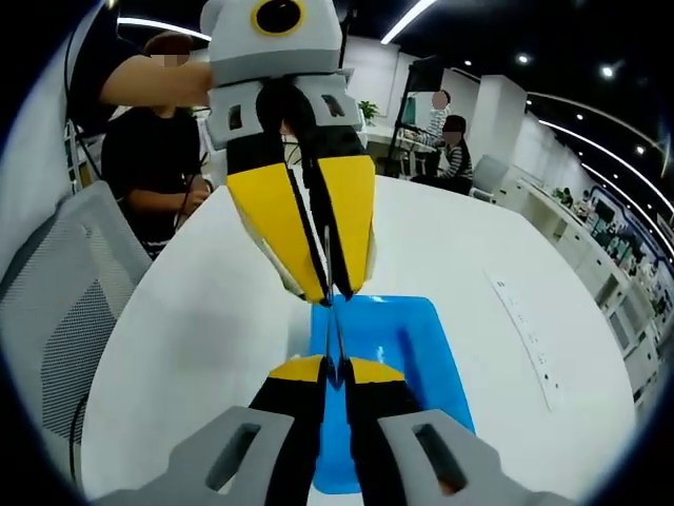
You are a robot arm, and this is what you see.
Please determine whether the spot at column 510, row 156 is closer to the camera than the spot at column 404, row 206.
no
Say the depth of the spot at column 486, row 151. Measure in m.
2.956 m
Which is at a greater distance from the camera, the spot at column 377, row 101 or the spot at column 393, row 335?
the spot at column 377, row 101
